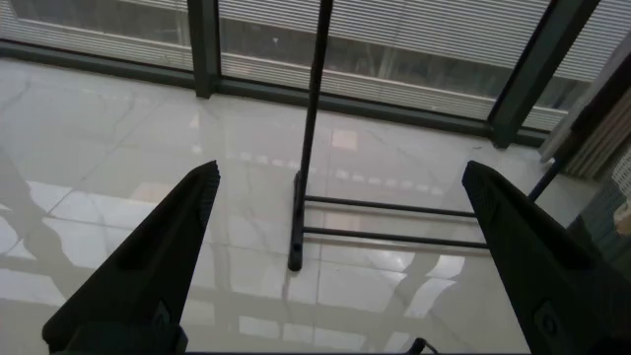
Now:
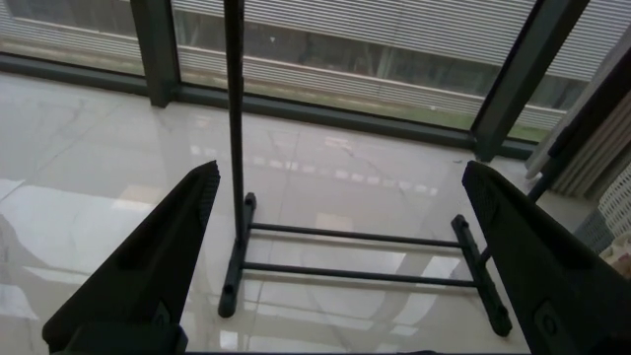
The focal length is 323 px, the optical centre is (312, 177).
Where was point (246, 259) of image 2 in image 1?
[305, 224]
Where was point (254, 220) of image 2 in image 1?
[307, 193]
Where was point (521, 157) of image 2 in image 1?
[534, 144]
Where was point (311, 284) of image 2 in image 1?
[361, 245]
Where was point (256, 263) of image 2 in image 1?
[314, 228]
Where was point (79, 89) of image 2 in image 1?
[129, 82]
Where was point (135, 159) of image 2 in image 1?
[192, 142]
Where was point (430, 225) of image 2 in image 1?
[455, 198]
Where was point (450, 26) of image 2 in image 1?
[468, 25]
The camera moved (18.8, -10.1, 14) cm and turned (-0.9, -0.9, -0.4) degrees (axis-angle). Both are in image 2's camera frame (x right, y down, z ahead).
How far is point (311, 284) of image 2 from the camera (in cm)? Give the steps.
Match in image 1: (361, 245)
Lens distortion: small
With the camera's turn undone = (361, 245) rotated by (0.9, 0.9, 0.4) degrees = (366, 240)
Shift in x = 366 - 311 = 55 px
Pixels from centre = 366 - 312 = 54 px
Depth = (focal length * move right - pixels from centre * move ahead) / shift = (323 * 18.8 - 54 * 14) / 55 = (6072.4 - 756) / 55 = 5316.4 / 55 = 96.7 cm
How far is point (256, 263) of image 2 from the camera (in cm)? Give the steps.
Match in image 1: (314, 228)
Lens distortion: small
With the camera's turn undone = (314, 228) rotated by (0.9, 0.9, 0.4) degrees = (319, 223)
Shift in x = 319 - 256 = 63 px
Pixels from centre = 319 - 312 = 7 px
Depth = (focal length * move right - pixels from centre * move ahead) / shift = (323 * 18.8 - 7 * 14) / 63 = (6072.4 - 98) / 63 = 5974.4 / 63 = 94.8 cm
